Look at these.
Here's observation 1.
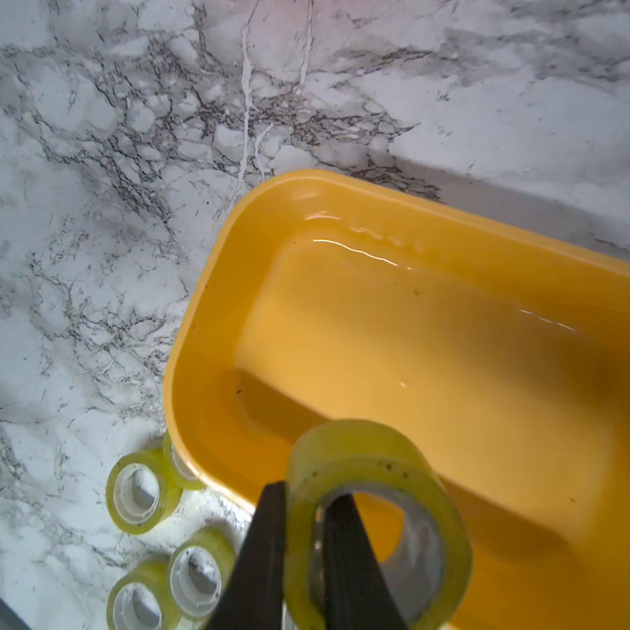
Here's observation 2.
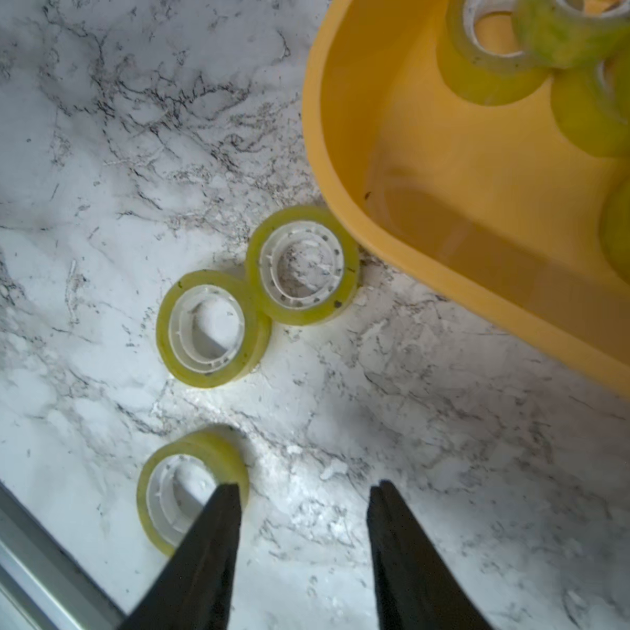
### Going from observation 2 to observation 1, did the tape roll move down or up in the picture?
Down

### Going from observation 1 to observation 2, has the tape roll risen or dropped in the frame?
Risen

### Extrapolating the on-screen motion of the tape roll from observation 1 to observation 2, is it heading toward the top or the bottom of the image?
The top

